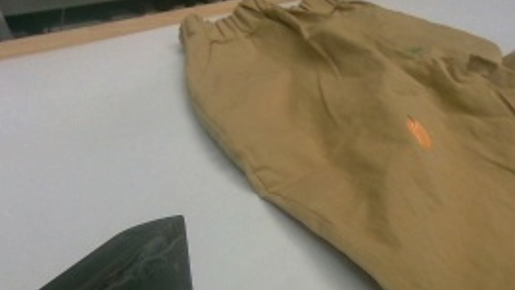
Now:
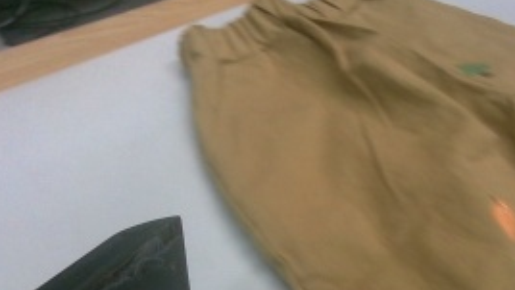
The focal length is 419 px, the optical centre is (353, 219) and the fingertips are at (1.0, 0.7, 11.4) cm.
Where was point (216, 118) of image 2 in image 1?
[203, 75]
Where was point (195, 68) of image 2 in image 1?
[189, 43]
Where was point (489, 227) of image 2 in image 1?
[401, 132]
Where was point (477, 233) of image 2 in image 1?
[392, 136]
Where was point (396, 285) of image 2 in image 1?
[329, 178]
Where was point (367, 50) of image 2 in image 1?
[326, 26]
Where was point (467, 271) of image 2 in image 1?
[380, 160]
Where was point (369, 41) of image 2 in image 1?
[328, 21]
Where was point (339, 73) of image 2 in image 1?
[303, 44]
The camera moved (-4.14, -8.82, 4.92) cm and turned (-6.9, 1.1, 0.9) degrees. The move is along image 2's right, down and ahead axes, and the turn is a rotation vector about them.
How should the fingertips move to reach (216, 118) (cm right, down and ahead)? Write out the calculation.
Same point in image 1: (203, 75)
Lens distortion: small
Corrected for the turn = (203, 75) rotated by (6.9, -1.1, -0.9) degrees = (183, 17)
Parallax in y = 17 - 118 = -101 px
Pixels from centre = 17 - 219 = -202 px
Depth = (focal length * move down - pixels from centre * move ahead) / parallax = (419 * (-8.82) - (-202) * 4.92) / (-101) = (-3695.58 - (-993.84)) / (-101) = -2701.74 / (-101) = 26.7 cm
Right of the camera = (x - centre x) * depth / focal length = (216 - 353) * 26.7 / 419 = -8.7 cm
Down from the camera = (y - centre y) * depth / focal length = (118 - 219) * 26.7 / 419 = -6.4 cm
Offset = (right, down, depth) - fingertips = (-8.7, -6.4, 26.7) - (1.0, 0.7, 11.4) = (-9.7, -7.1, 15.3) cm
Would closing now pinch that exact spot? no
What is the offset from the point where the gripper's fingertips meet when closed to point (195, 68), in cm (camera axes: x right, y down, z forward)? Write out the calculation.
Same point in image 1: (189, 43)
Lens distortion: small
Corrected for the turn = (189, 43) rotated by (6.9, -1.1, -0.9) degrees = (166, -19)
Parallax in y = -19 - 68 = -87 px
Pixels from centre = -19 - 219 = -238 px
Depth = (focal length * move down - pixels from centre * move ahead) / parallax = (419 * (-8.82) - (-238) * 4.92) / (-87) = (-3695.58 - (-1170.96)) / (-87) = -2524.62 / (-87) = 29.0 cm
Right of the camera: about -11.1 cm
Down from the camera: about -10.6 cm
Offset = (right, down, depth) - fingertips = (-11.1, -10.6, 29.0) - (1.0, 0.7, 11.4) = (-12.1, -11.3, 17.6) cm
Would closing now pinch that exact spot? no
